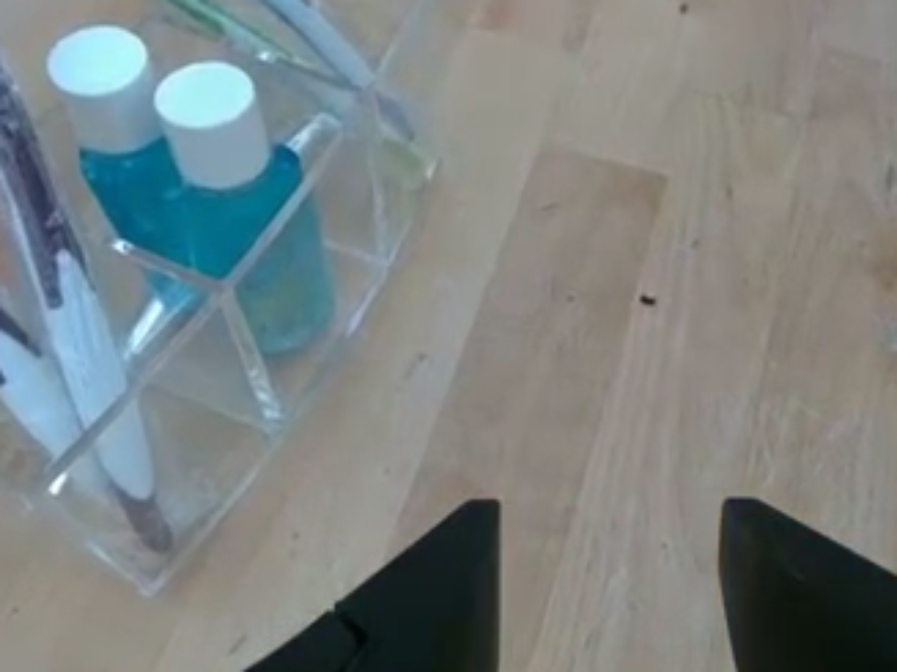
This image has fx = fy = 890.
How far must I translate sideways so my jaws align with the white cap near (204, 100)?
3.2 inches left
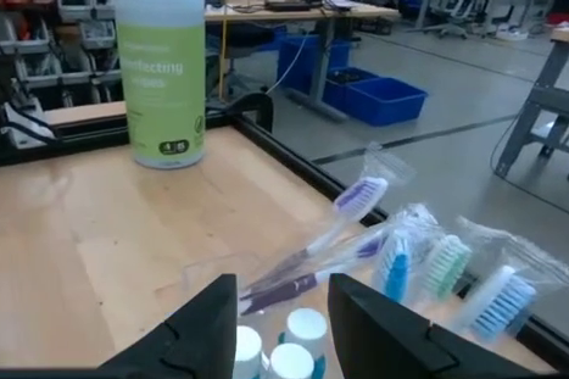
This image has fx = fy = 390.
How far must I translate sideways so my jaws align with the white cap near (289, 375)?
0.5 inches right
